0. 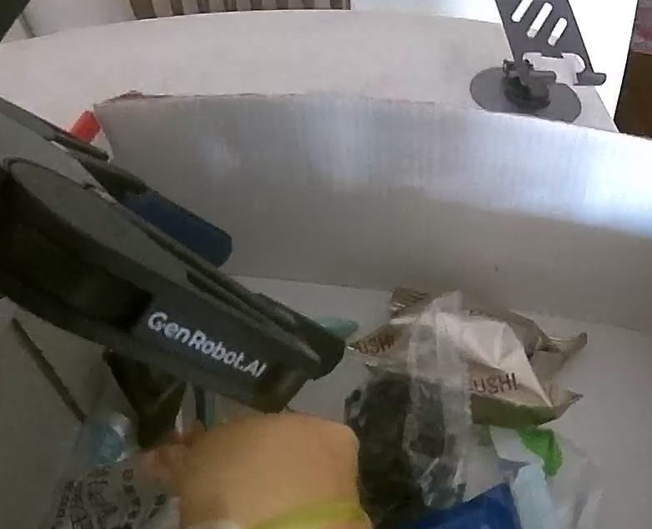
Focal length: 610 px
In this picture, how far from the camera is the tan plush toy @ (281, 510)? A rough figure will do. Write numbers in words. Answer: twelve centimetres
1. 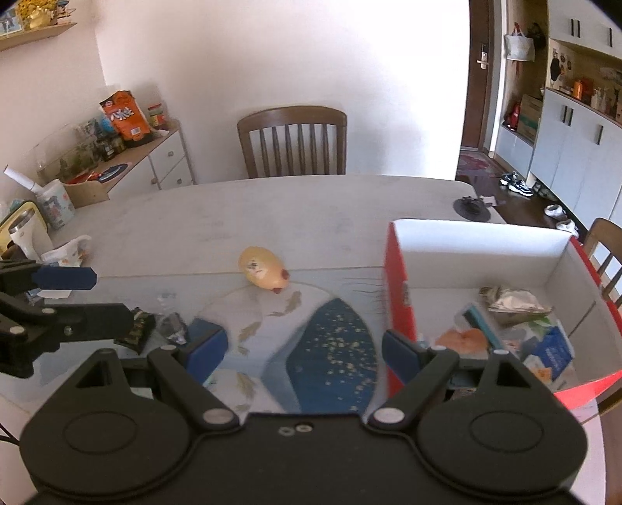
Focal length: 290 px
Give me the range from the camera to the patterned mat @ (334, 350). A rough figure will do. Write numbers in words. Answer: thirty-two centimetres
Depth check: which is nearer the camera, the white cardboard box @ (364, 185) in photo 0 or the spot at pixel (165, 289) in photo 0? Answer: the spot at pixel (165, 289) in photo 0
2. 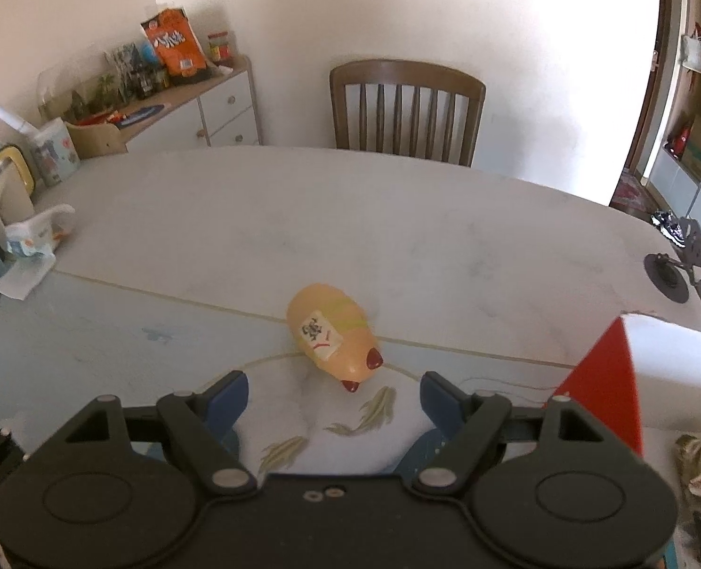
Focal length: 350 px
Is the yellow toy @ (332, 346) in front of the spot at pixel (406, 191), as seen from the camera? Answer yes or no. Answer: yes
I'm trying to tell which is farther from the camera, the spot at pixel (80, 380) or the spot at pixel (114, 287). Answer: the spot at pixel (114, 287)
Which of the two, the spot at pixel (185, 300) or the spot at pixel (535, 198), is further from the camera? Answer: the spot at pixel (535, 198)
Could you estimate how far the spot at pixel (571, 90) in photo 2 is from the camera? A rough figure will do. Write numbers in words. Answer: seventy-nine centimetres
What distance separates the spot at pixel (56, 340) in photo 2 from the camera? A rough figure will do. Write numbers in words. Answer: twenty-six centimetres
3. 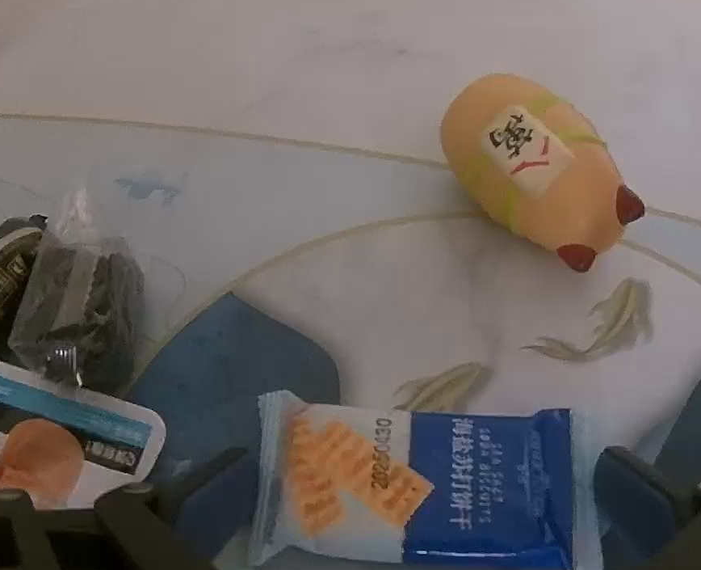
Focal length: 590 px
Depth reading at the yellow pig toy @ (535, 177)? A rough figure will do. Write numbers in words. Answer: eighteen centimetres
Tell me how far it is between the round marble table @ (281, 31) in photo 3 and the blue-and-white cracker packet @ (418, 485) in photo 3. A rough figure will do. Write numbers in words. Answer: twenty-eight centimetres
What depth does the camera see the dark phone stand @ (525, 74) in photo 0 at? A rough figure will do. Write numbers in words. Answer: thirty-eight centimetres
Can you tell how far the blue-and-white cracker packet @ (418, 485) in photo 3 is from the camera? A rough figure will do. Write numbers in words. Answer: fourteen centimetres
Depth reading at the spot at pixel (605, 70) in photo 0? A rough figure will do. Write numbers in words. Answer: one hundred twenty-one centimetres
